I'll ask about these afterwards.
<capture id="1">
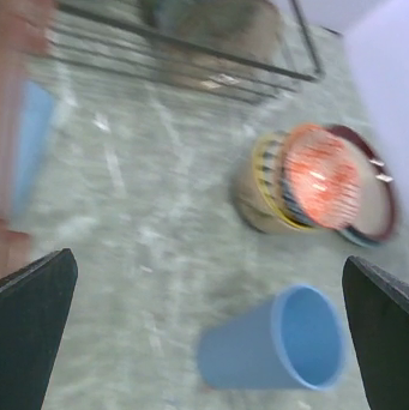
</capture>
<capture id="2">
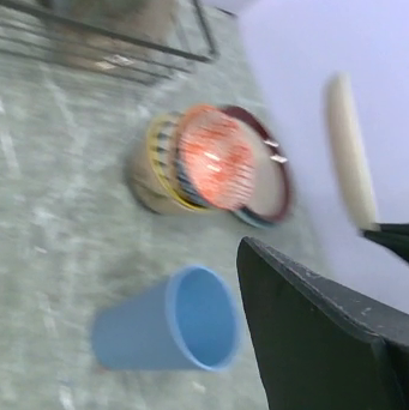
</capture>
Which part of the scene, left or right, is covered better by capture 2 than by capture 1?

Right.

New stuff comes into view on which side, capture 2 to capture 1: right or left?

Left.

